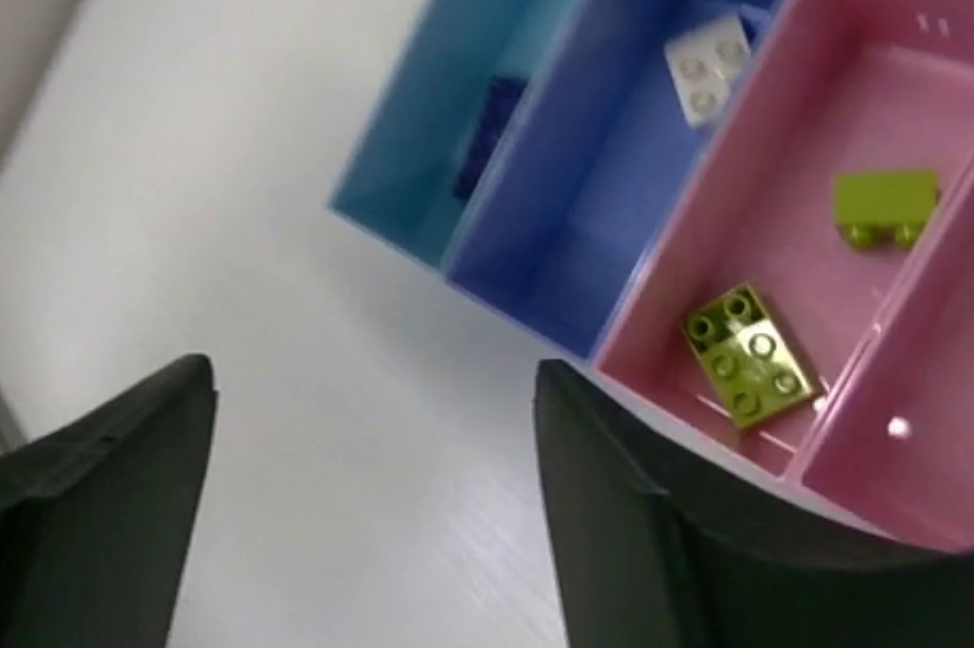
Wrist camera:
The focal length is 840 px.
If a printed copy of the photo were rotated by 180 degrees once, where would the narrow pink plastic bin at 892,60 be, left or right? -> Left
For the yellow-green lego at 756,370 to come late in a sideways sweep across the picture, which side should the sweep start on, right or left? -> Left
